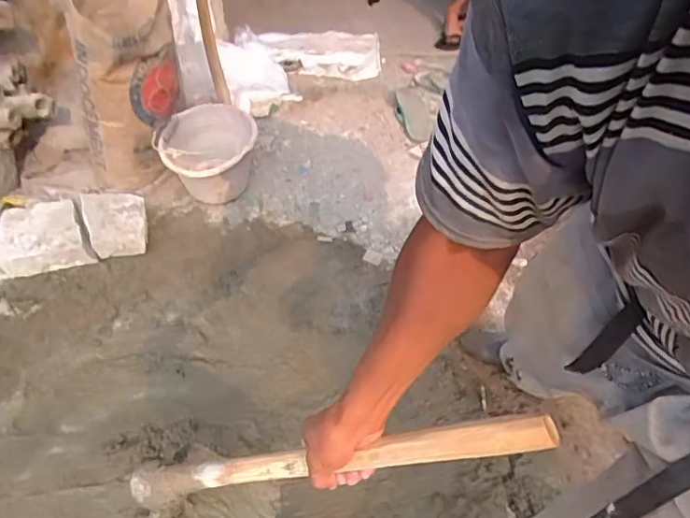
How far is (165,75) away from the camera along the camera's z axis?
1381mm

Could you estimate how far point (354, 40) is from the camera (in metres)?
2.352

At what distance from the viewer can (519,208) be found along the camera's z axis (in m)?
0.329

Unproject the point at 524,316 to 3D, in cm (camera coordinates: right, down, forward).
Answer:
(25.5, 8.2, 76.6)

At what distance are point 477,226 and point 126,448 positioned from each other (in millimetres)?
1033

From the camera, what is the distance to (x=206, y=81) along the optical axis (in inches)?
74.58

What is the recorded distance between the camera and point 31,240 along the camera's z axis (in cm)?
135.1

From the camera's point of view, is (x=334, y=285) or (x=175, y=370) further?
(x=334, y=285)

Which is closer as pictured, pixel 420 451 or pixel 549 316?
pixel 420 451

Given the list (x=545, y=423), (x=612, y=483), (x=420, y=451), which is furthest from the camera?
(x=612, y=483)

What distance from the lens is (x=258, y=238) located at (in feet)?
4.995

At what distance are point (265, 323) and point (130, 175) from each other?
2.002 ft

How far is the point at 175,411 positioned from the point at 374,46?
5.879 feet

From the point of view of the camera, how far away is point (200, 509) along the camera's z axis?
837 mm

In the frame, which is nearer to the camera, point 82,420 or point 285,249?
point 82,420

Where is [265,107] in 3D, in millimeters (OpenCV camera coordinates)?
(-275, -521, 1849)

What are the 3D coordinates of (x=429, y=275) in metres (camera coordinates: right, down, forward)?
(0.074, 0.014, 0.470)

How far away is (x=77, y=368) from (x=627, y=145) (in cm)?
128.6

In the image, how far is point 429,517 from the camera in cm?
107.6

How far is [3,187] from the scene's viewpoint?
1.398m

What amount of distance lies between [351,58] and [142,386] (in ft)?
5.231

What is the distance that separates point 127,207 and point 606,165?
1.390 meters

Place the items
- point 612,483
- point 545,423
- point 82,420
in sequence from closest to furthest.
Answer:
point 545,423 → point 612,483 → point 82,420
